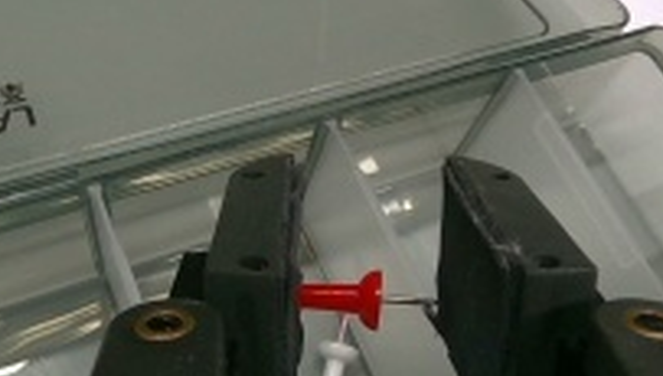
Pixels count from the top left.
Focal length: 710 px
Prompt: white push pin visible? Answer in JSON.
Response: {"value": true}

